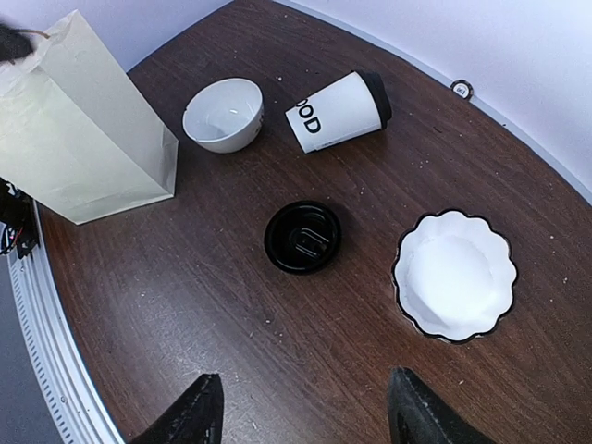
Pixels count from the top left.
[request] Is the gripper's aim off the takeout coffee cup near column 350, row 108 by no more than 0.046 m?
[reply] no
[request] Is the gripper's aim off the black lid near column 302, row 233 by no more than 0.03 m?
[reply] no
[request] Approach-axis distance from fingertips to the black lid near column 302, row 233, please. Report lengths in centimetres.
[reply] That'd be 26.9 cm.
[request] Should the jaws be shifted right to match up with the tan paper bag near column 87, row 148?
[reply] no
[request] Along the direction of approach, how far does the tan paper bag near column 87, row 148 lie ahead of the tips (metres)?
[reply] That'd be 0.248 m.
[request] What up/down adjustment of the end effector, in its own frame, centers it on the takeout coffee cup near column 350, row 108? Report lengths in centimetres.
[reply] It's 6.6 cm up in the gripper's frame.
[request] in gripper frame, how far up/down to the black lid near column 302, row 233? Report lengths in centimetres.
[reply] It's 7.6 cm down.
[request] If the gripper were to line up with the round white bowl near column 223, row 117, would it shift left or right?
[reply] Left for the round white bowl near column 223, row 117.
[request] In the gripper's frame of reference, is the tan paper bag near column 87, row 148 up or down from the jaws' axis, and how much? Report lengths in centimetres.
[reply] It's 4.2 cm up in the gripper's frame.
